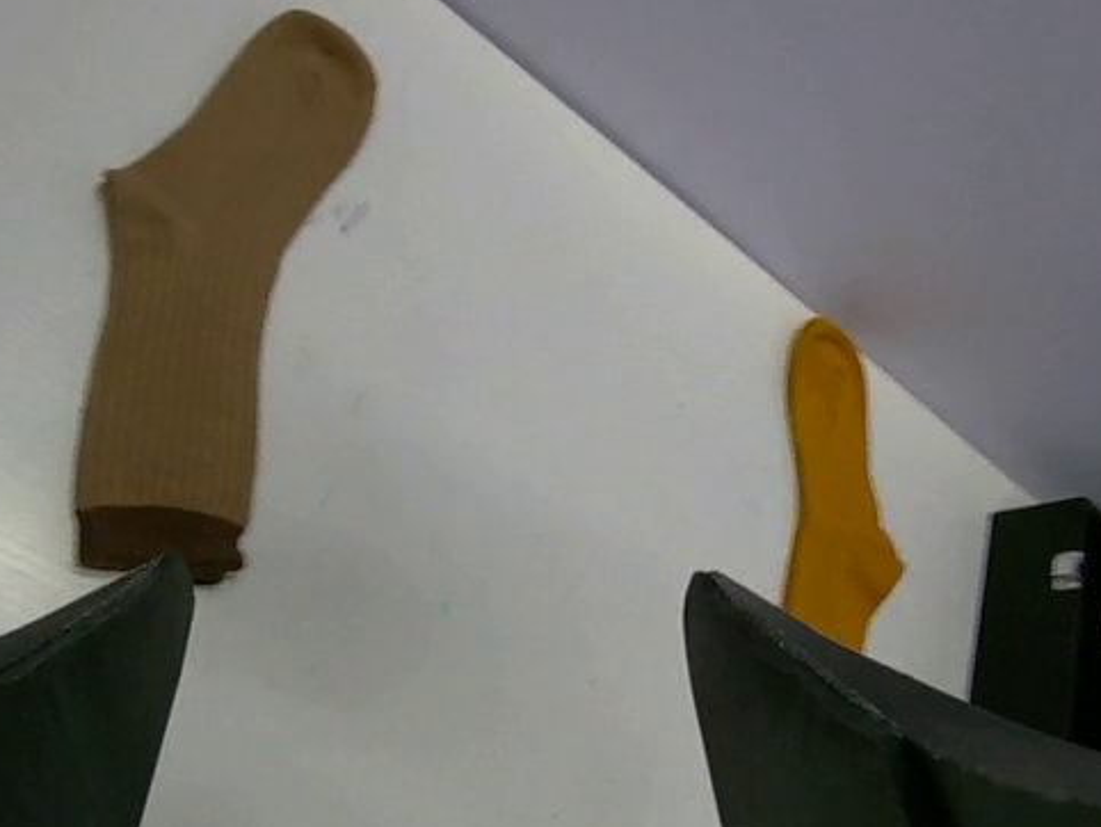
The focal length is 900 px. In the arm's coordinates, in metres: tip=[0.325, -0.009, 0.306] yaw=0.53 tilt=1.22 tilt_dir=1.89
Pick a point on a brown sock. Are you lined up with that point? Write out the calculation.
Brown sock: at (204, 213)
Going straight down, the gripper lands at: (137, 678)
Error right in the image ~ 0.003 m
Error up in the image ~ 0.224 m
Image right, in the arm's axes = (cos(yaw), sin(yaw)) = (cos(0.53), sin(0.53)) = (0.863, 0.506)
Image up, in the arm's axes = (-sin(yaw), cos(yaw)) = (-0.506, 0.863)
Move = error right * image right + error up * image up = 0.003 * (0.863, 0.506) + 0.224 * (-0.506, 0.863) = (-0.111, 0.195) m
Target = tip + move = (0.325, -0.009) + (-0.111, 0.195) = (0.214, 0.186) m
Distance to move = sqrt((-0.111)**2 + 0.195**2) = 0.224 m
Lined up (within 0.02 m)? 0.224 >= 0.02, so no
